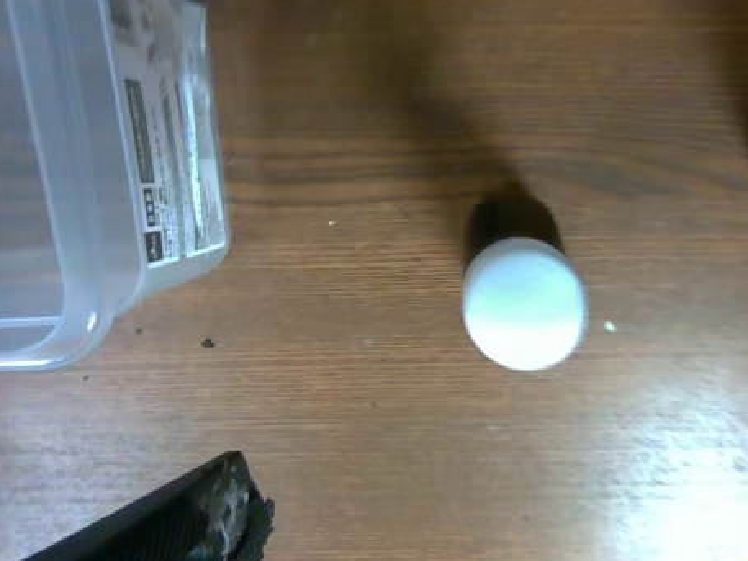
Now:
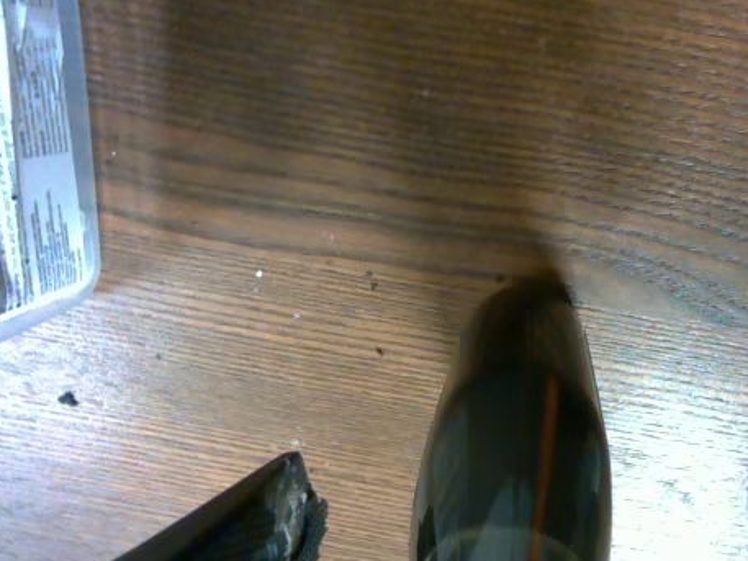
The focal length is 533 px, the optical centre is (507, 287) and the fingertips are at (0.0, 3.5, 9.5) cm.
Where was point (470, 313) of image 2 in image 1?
[470, 221]
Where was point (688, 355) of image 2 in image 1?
[613, 221]
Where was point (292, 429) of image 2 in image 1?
[365, 331]
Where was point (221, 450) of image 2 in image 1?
[317, 360]
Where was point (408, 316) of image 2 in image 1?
[430, 231]
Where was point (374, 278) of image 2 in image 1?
[405, 210]
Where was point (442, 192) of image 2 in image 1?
[439, 145]
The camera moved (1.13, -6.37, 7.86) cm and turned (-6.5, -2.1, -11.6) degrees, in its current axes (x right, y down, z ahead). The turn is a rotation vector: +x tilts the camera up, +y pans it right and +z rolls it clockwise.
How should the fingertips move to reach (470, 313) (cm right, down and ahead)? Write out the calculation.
In image 1: (470, 221)
Lens distortion: small
Without the rotation = (470, 221) rotated by (6.5, 2.1, 11.6) degrees = (509, 155)
Shift in y = 155 - 313 = -158 px
Pixels from centre = 155 - 287 = -132 px
Depth = (focal length * move down - pixels from centre * move ahead) / shift = (533 * (-6.37) - (-132) * 7.86) / (-158) = (-3395.21 - (-1037.52)) / (-158) = -2357.69 / (-158) = 14.9 cm
Right of the camera = (x - centre x) * depth / focal length = (470 - 507) * 14.9 / 533 = -1.0 cm
Down from the camera = (y - centre y) * depth / focal length = (313 - 287) * 14.9 / 533 = 0.7 cm
Offset = (right, down, depth) - fingertips = (-1.0, 0.7, 14.9) - (0.0, 3.5, 9.5) = (-1.0, -2.8, 5.4) cm
Is that point where the fingertips would close? no
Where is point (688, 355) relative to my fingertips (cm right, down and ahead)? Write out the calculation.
In image 1: (613, 221)
Lens distortion: small
Without the rotation = (613, 221) rotated by (6.5, 2.1, 11.6) degrees = (653, 184)
Shift in y = 184 - 355 = -171 px
Pixels from centre = 184 - 287 = -103 px
Depth = (focal length * move down - pixels from centre * move ahead) / shift = (533 * (-6.37) - (-103) * 7.86) / (-171) = (-3395.21 - (-809.58)) / (-171) = -2585.63 / (-171) = 15.1 cm
Right of the camera = (x - centre x) * depth / focal length = (688 - 507) * 15.1 / 533 = 5.1 cm
Down from the camera = (y - centre y) * depth / focal length = (355 - 287) * 15.1 / 533 = 1.9 cm
Offset = (right, down, depth) - fingertips = (5.1, 1.9, 15.1) - (0.0, 3.5, 9.5) = (5.1, -1.6, 5.6) cm
Is that point where the fingertips would close? no
